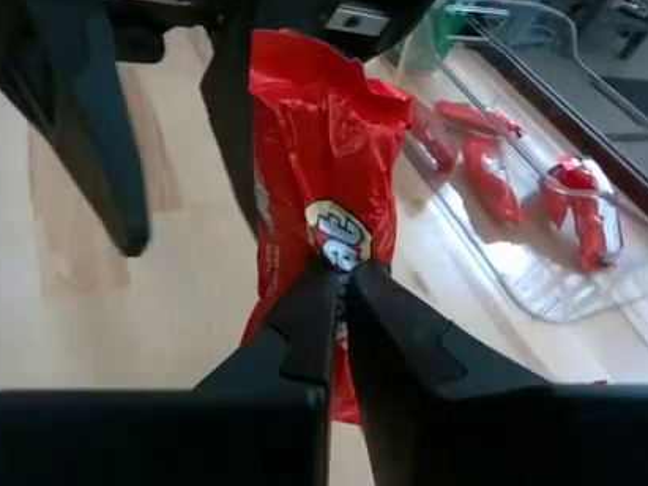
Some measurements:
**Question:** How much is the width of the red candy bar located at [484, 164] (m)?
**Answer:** 0.028

